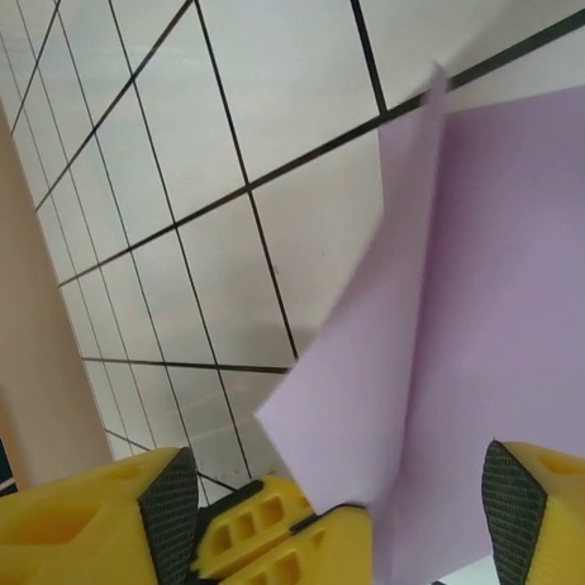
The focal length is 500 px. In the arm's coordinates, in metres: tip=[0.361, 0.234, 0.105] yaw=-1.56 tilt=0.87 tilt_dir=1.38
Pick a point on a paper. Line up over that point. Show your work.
Paper: pixel (533, 326)
Where the gripper would land: (569, 334)
Error right in the image ≈ -0.011 m
Error up in the image ≈ -0.001 m
Image right, in the arm's axes = (cos(yaw), sin(yaw)) = (cos(-1.56), sin(-1.56)) = (0.011, -1.000)
Image up, in the arm's axes = (-sin(yaw), cos(yaw)) = (1.000, 0.011)
Move = error right · image right + error up · image up = -0.011 · (0.011, -1.000) + (-0.001) · (1.000, 0.011) = (-0.001, 0.011) m
New position = tip + move = (0.361, 0.234) + (-0.001, 0.011) = (0.360, 0.245) m
Length of the move = √((-0.001)² + 0.011²) = 0.011 m
Lined up before moving (within 0.02 m)? 0.011 < 0.02, so yes
